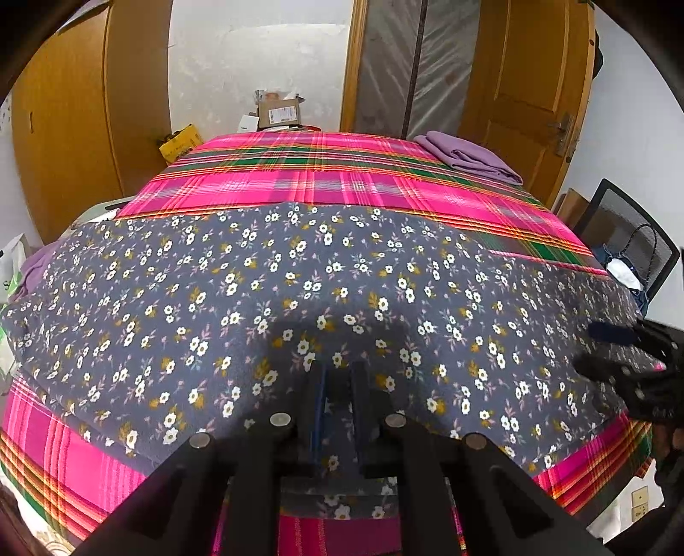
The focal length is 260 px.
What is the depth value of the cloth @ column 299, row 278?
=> 0.170 meters
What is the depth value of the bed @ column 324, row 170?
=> 0.334 meters
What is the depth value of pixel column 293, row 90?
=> 0.991 meters
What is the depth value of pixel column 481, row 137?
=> 1.146 meters
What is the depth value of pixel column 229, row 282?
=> 0.163 meters
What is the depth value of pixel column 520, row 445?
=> 0.102 meters
